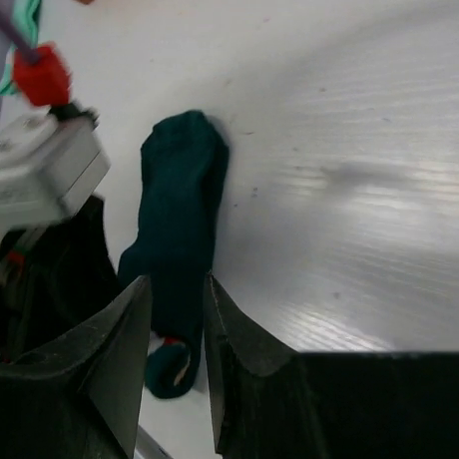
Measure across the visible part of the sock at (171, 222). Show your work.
Physical size ≈ 17.7 cm
Opposite edges: (148, 388), (188, 112)
Size in pixels = √((188 − 148)² + (388 − 112)²) = 279 px
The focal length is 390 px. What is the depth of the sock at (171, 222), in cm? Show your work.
Depth = focal length × physical size ÷ size in pixels = 390 × 17.7 ÷ 279 = 24.7 cm
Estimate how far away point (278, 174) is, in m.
0.207
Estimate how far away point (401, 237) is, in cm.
15.7
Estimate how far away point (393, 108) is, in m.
0.163
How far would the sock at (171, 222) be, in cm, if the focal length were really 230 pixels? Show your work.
Depth = focal length × physical size ÷ size in pixels = 230 × 17.7 ÷ 279 = 14.6 cm
